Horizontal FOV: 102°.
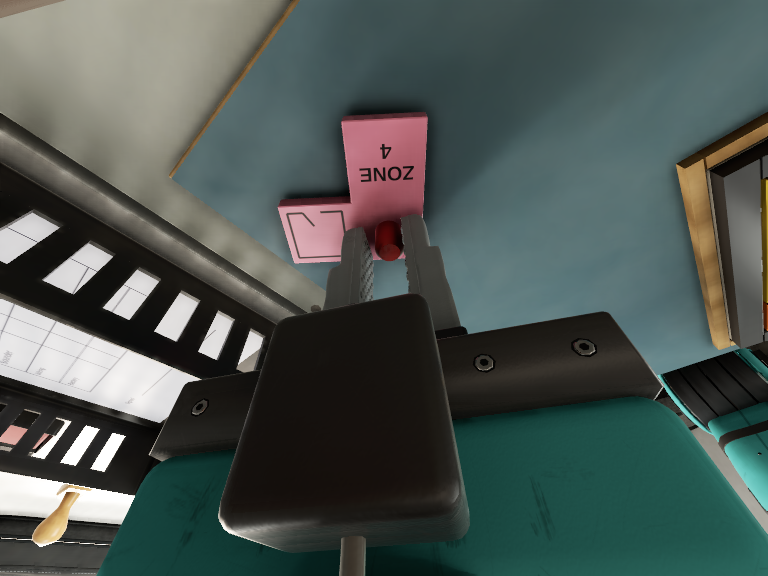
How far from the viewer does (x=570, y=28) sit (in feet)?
0.37

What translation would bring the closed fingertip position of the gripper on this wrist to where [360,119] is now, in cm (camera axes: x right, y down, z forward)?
(-1.1, -4.3, -3.2)

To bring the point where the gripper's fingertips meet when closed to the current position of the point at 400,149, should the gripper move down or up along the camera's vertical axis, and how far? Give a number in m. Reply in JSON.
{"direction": "up", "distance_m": 0.034}

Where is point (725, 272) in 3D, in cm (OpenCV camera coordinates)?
(20.4, -0.9, 18.5)

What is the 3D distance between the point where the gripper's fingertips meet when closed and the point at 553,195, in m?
0.09

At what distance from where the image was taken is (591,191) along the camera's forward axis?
0.16 meters

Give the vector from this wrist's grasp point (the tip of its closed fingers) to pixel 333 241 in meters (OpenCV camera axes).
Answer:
(-0.028, 0.001, 0.007)

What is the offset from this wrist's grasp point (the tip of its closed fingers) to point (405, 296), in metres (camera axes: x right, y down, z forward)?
(0.003, 0.027, -0.099)

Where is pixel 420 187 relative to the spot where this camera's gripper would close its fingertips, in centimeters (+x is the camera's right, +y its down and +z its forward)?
(1.6, -2.2, -1.2)

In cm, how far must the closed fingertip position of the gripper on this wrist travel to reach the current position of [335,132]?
5.3

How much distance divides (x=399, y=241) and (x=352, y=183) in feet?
0.11

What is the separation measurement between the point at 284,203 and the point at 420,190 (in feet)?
0.22

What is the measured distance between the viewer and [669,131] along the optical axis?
0.14 m

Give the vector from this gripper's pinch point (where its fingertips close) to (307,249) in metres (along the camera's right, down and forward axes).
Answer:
(-0.042, 0.005, 0.010)

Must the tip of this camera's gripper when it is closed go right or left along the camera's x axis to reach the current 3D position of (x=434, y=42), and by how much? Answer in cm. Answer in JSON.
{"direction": "right", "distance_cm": 1.8}

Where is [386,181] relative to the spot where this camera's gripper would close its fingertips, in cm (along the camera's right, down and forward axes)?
(0.0, -2.4, -1.5)

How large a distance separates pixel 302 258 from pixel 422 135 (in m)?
0.09

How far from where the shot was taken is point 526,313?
218mm

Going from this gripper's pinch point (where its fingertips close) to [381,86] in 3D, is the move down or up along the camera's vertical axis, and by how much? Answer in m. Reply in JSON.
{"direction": "up", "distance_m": 0.055}

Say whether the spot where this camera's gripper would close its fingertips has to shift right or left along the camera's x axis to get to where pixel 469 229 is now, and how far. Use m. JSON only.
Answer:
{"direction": "right", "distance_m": 0.046}
